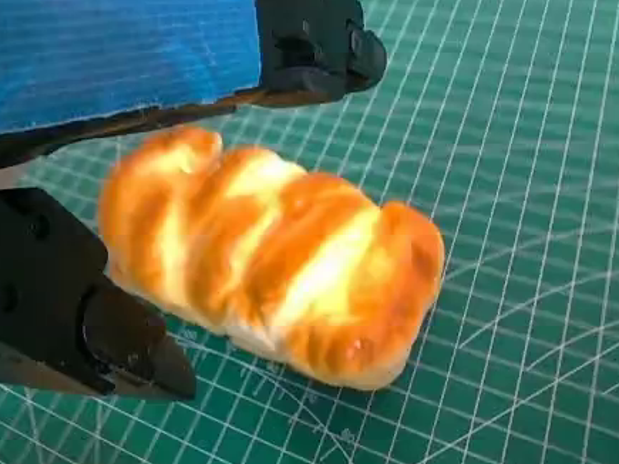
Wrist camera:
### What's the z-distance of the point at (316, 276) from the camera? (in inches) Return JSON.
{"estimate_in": 5.8}

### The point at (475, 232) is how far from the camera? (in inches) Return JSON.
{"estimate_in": 7.9}

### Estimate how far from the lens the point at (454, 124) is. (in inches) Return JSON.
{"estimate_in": 8.9}

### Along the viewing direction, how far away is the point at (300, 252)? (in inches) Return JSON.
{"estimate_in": 5.9}

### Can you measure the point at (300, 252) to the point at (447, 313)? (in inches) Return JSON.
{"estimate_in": 2.5}

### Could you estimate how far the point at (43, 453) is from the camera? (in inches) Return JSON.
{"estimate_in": 6.9}

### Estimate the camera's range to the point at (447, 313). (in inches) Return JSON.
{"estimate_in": 7.3}

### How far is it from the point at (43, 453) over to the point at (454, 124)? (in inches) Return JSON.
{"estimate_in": 7.5}

